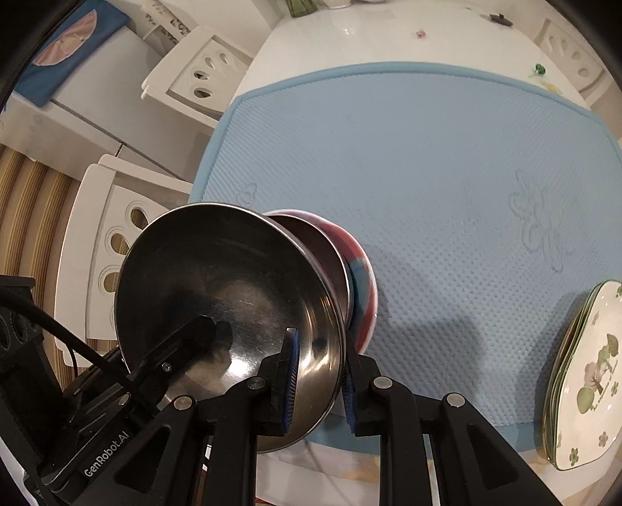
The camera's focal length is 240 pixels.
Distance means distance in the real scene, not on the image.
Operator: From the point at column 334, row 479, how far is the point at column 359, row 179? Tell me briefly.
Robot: Around 0.325 meters.
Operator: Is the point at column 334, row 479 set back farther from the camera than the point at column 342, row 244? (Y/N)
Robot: Y
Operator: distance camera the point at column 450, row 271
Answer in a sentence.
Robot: It's roughly 0.189 meters from the lens.
